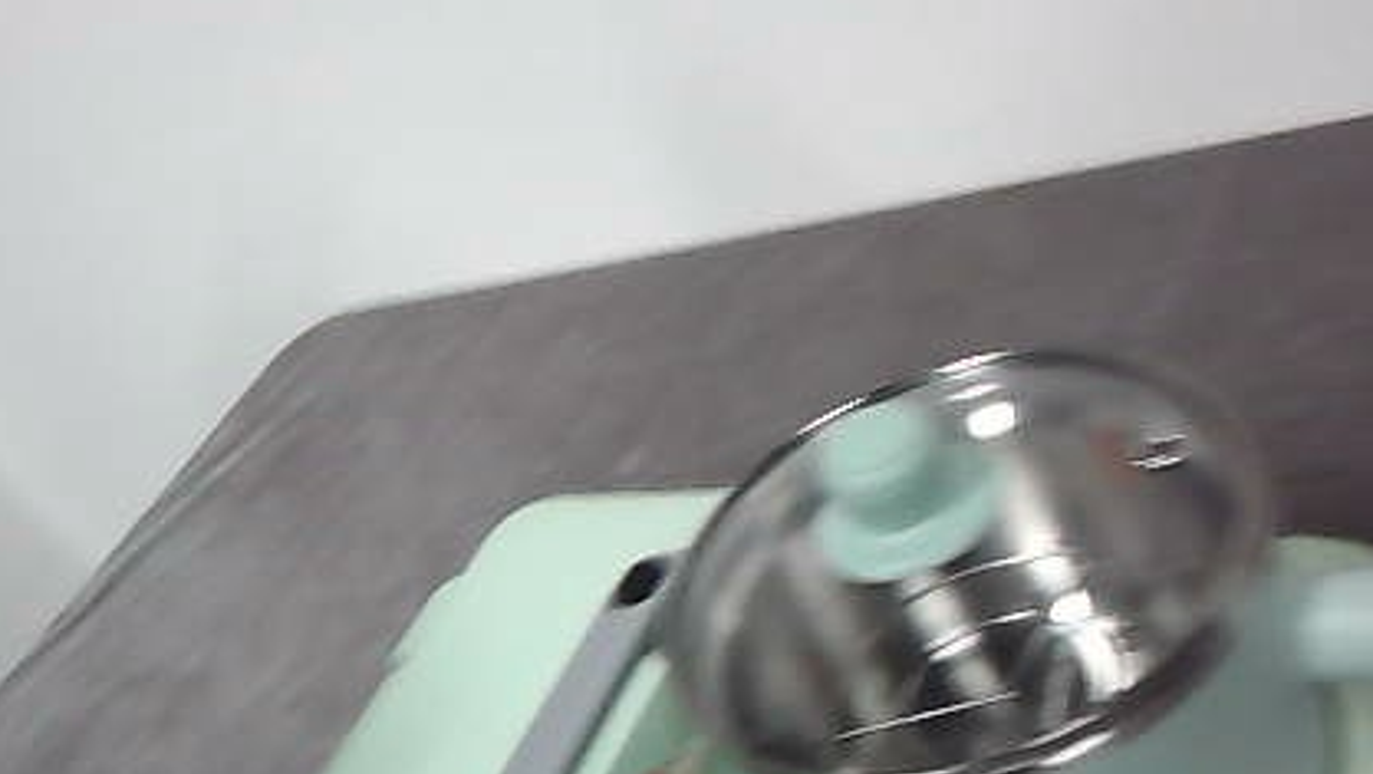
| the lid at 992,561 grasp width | 10.5 centimeters |
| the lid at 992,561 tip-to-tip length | 15.2 centimeters |
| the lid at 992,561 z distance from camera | 38.2 centimeters |
